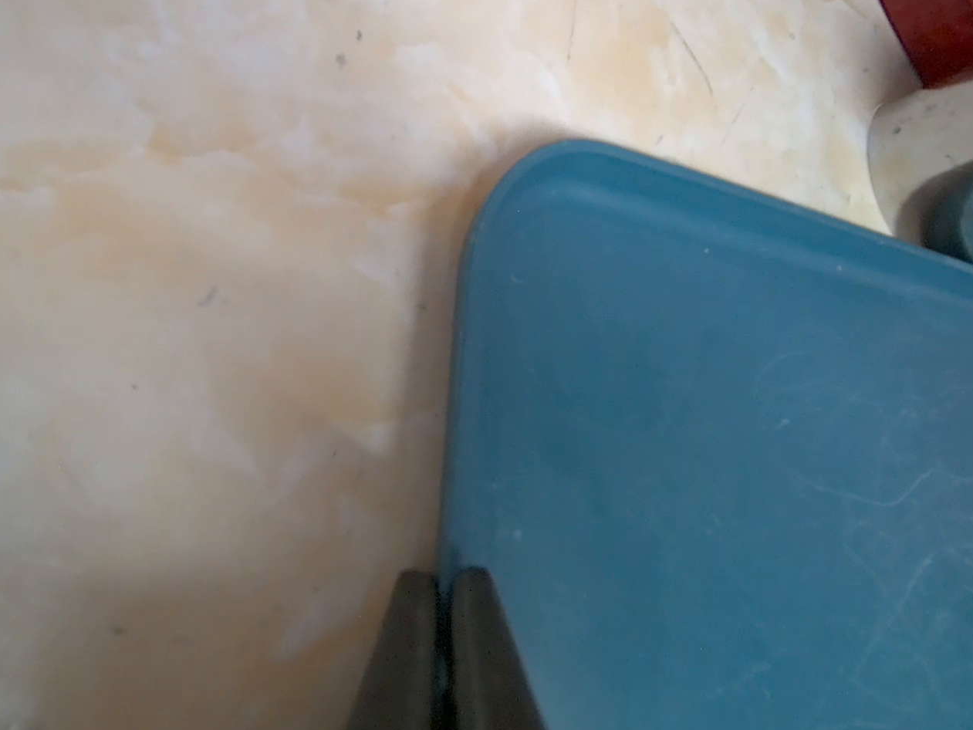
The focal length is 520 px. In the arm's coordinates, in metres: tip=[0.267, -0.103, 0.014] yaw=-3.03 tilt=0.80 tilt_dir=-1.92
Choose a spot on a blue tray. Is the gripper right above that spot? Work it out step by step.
Blue tray: pixel (807, 456)
Spot straight below the gripper: (438, 601)
Offset right in the picture: about 0.105 m
Offset up in the picture: about 0.022 m
Picture right, in the arm's axes = (cos(yaw), sin(yaw)) = (cos(-3.03), sin(-3.03)) = (-0.994, -0.111)
Picture up, in the arm's axes = (-sin(yaw), cos(yaw)) = (0.111, -0.994)
Move = offset right * picture right + offset up * picture up = 0.105 * (-0.994, -0.111) + 0.022 * (0.111, -0.994) = (-0.102, -0.034) m
Target = tip + move = (0.267, -0.103) + (-0.102, -0.034) = (0.165, -0.137) m
Length of the move = sqrt((-0.102)^2 + (-0.034)^2) = 0.108 m
Lined up (within 0.02 m)? 0.108 >= 0.02, so no
